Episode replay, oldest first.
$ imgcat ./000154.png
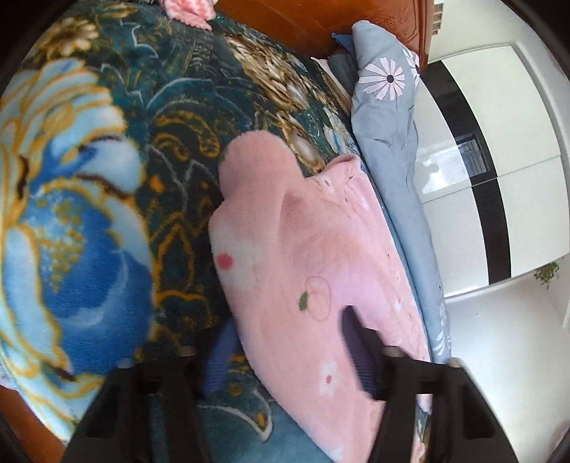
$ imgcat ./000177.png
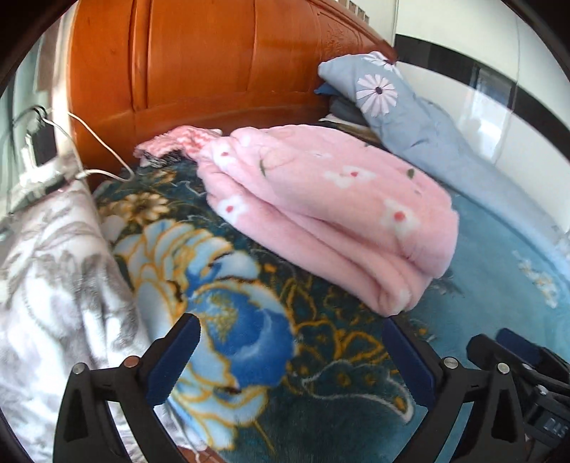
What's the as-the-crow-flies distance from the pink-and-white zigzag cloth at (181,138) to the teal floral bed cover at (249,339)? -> 35.4 centimeters
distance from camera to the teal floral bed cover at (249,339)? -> 14.1 centimeters
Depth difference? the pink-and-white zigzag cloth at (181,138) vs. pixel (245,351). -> 18.6 centimeters
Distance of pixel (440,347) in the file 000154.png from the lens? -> 65.7 centimeters
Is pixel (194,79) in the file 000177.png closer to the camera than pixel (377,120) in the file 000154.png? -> yes
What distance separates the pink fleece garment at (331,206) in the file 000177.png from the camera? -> 16.4 centimeters
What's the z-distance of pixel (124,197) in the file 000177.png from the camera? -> 23.6 centimeters
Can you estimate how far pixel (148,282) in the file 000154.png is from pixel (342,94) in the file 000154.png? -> 66.6 centimeters
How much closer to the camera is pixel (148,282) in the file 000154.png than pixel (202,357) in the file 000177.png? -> 3.9 centimeters
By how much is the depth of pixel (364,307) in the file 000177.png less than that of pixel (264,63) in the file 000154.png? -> 8.7 centimeters
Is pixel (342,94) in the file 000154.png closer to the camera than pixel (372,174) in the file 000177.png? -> no
